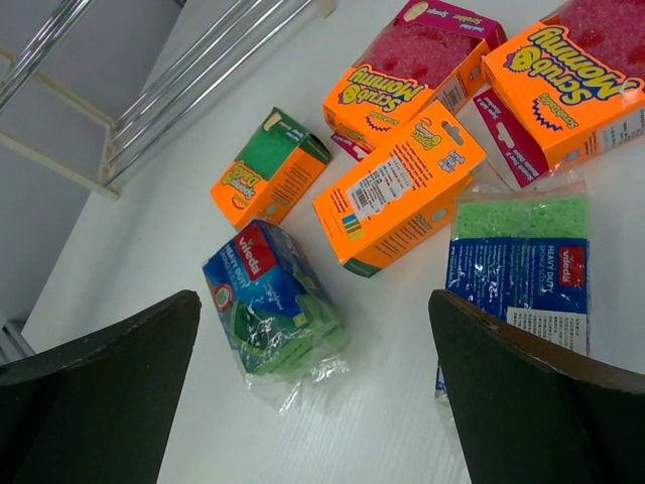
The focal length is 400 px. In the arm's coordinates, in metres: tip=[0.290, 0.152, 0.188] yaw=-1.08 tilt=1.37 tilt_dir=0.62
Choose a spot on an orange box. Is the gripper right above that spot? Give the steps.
Orange box: pixel (558, 108)
Going straight down, the gripper lands at: (444, 365)
Offset right in the picture ~ 0.110 m
Offset up in the picture ~ 0.147 m
Picture right, in the arm's axes = (cos(yaw), sin(yaw)) = (cos(-1.08), sin(-1.08)) = (0.471, -0.882)
Picture up, in the arm's axes = (-sin(yaw), cos(yaw)) = (0.882, 0.471)
Move = offset right * picture right + offset up * picture up = 0.110 * (0.471, -0.882) + 0.147 * (0.882, 0.471) = (0.181, -0.028) m
New position = tip + move = (0.290, 0.152) + (0.181, -0.028) = (0.471, 0.124) m
Distance to move = sqrt(0.181**2 + (-0.028)**2) = 0.183 m
Lined up (within 0.02 m)? 0.183 >= 0.02, so no
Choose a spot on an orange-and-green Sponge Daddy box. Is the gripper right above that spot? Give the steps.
Orange-and-green Sponge Daddy box: pixel (393, 201)
Going straight down, the gripper lands at: (444, 365)
Offset right in the picture ~ -0.008 m
Offset up in the picture ~ 0.114 m
Picture right, in the arm's axes = (cos(yaw), sin(yaw)) = (cos(-1.08), sin(-1.08)) = (0.471, -0.882)
Picture up, in the arm's axes = (-sin(yaw), cos(yaw)) = (0.882, 0.471)
Move = offset right * picture right + offset up * picture up = -0.008 * (0.471, -0.882) + 0.114 * (0.882, 0.471) = (0.097, 0.061) m
New position = tip + move = (0.290, 0.152) + (0.097, 0.061) = (0.387, 0.213) m
Distance to move = sqrt(0.097**2 + 0.061**2) = 0.115 m
Lined up (within 0.02 m)? 0.115 >= 0.02, so no
